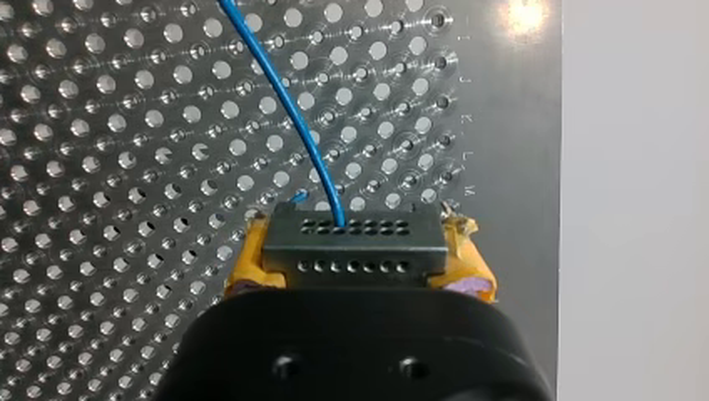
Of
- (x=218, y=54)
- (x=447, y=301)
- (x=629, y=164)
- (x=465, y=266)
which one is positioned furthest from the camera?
(x=629, y=164)

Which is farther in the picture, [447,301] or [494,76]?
[494,76]

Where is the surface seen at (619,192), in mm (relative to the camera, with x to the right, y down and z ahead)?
(171, -14, 328)

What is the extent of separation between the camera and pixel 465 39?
279mm

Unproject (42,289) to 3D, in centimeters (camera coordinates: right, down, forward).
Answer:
(-19.0, 4.6, 30.6)

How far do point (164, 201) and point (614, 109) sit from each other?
0.897 ft

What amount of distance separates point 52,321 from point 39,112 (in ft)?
0.427

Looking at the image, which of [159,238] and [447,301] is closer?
[447,301]

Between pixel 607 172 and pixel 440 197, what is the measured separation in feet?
0.360

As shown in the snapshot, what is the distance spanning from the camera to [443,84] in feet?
0.944

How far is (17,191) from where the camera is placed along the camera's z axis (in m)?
0.282

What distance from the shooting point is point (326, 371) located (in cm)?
7.6

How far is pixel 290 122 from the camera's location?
280mm

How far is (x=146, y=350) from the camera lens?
0.327m

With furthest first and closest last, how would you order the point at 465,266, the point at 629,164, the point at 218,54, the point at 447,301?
1. the point at 629,164
2. the point at 218,54
3. the point at 465,266
4. the point at 447,301

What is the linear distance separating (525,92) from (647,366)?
23.8cm

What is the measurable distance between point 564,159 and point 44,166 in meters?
0.302

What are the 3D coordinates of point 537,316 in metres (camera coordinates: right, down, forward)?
(0.123, 0.069, 0.342)

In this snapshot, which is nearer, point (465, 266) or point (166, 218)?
point (465, 266)

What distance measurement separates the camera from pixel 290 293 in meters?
0.092

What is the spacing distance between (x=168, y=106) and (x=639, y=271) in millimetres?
323

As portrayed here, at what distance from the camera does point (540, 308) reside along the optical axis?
340mm

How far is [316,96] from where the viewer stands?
0.279 m
